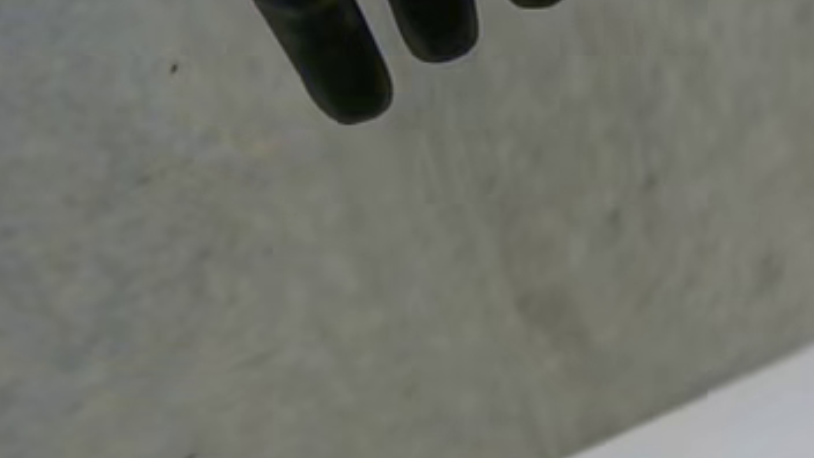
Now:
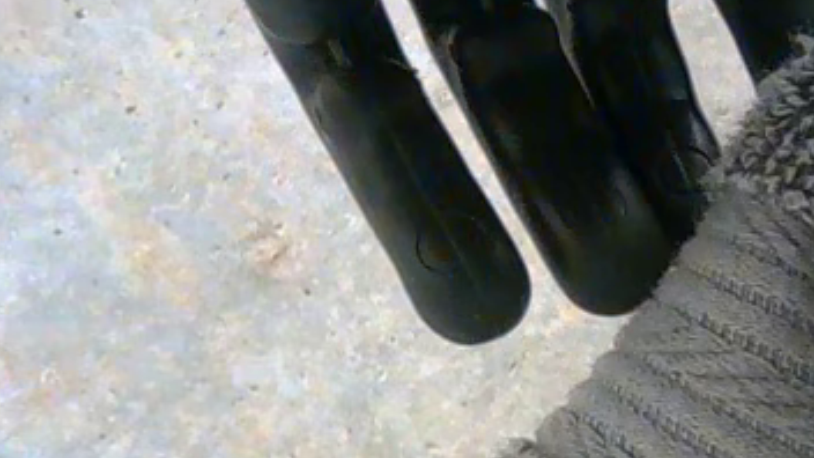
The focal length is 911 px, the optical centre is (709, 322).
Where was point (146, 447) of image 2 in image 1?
out of view
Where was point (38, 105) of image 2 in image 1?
out of view
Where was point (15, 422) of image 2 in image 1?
out of view
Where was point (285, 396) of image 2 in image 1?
out of view
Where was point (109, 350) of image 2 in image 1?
out of view
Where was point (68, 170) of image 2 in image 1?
out of view
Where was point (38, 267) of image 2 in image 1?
out of view
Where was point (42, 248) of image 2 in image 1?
out of view
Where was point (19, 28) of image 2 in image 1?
out of view
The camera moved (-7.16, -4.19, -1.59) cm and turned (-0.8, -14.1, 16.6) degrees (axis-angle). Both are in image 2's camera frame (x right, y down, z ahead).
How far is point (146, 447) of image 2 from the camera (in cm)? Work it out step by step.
In image 1: out of view, so can't triangulate
Depth ≈ 54.2 cm
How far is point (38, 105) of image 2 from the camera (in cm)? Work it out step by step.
In image 1: out of view, so can't triangulate
Depth ≈ 53.0 cm
